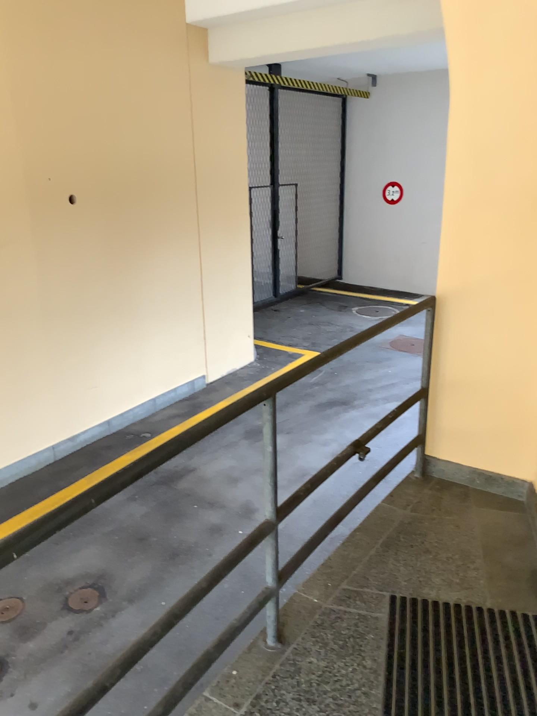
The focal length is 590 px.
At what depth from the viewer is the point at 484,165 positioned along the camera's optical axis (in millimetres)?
2543

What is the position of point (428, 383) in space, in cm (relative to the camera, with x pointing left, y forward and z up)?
(-80, 296, -17)

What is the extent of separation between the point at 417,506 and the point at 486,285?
42.4 inches

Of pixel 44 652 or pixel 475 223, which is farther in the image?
pixel 44 652

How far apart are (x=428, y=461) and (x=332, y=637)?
132cm

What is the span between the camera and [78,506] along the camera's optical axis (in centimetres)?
115

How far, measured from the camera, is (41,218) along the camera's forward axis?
4820 mm

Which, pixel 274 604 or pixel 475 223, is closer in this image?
pixel 274 604

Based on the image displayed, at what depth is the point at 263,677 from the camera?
1.85 metres

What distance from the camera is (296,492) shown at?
199 cm

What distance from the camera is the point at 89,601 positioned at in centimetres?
349

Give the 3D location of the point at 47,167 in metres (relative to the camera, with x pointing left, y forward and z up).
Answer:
(1.78, 4.80, 1.48)

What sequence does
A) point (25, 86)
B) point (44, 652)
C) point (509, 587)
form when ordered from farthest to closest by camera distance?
point (25, 86) > point (44, 652) > point (509, 587)

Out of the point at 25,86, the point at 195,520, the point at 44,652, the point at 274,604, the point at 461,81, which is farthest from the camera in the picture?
the point at 25,86

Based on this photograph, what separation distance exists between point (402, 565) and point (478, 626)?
0.38 metres

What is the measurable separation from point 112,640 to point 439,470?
1.95 m

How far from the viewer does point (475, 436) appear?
2920mm

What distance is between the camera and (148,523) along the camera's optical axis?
415 centimetres

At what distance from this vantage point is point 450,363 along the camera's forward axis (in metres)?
2.87

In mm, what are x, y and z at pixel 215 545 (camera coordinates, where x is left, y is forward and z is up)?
(349, 3971, -1309)

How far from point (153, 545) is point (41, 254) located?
8.28 ft

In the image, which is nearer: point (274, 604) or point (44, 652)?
point (274, 604)

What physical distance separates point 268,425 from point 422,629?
925 mm
